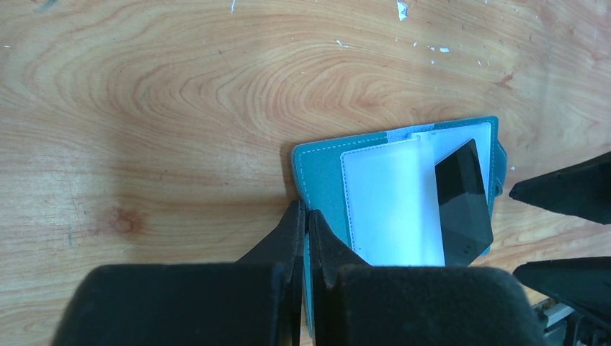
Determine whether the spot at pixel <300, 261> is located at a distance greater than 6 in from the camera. Nope.
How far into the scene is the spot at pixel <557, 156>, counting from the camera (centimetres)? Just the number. 29.2
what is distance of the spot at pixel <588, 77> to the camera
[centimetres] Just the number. 30.5
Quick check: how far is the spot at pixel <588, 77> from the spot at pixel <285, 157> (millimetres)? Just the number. 340
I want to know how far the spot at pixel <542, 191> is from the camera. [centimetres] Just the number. 20.1
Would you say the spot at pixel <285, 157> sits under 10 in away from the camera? Yep.
